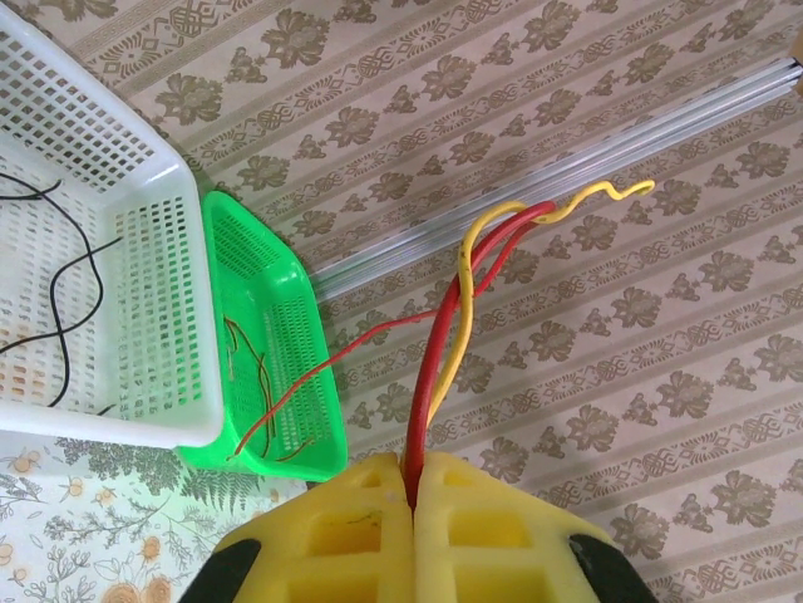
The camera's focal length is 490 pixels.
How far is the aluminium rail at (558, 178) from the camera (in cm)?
83.8
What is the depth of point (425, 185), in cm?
77.9
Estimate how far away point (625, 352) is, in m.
0.720
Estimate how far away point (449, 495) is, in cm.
7.5
